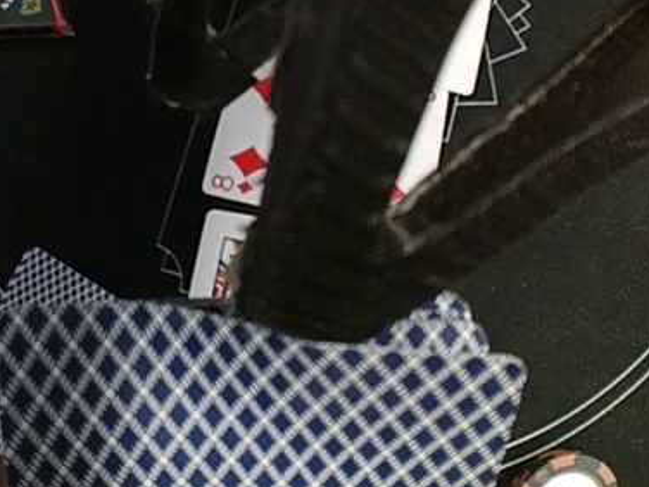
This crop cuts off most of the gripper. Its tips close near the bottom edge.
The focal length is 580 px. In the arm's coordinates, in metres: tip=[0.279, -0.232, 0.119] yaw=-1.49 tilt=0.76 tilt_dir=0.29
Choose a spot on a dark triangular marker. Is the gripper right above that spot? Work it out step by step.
Dark triangular marker: pixel (19, 2)
Going straight down, the gripper lands at: (264, 467)
Error right in the picture ≈ -0.138 m
Error up in the picture ≈ 0.177 m
Picture right, in the arm's axes = (cos(yaw), sin(yaw)) = (cos(-1.49), sin(-1.49)) = (0.081, -0.997)
Picture up, in the arm's axes = (-sin(yaw), cos(yaw)) = (0.997, 0.081)
Move = error right × picture right + error up × picture up = -0.138 × (0.081, -0.997) + 0.177 × (0.997, 0.081) = (0.165, 0.152) m
New position = tip + move = (0.279, -0.232) + (0.165, 0.152) = (0.444, -0.080) m
Length of the move = √(0.165² + 0.152²) = 0.224 m
Lined up (within 0.02 m)? 0.224 ≥ 0.02, so no
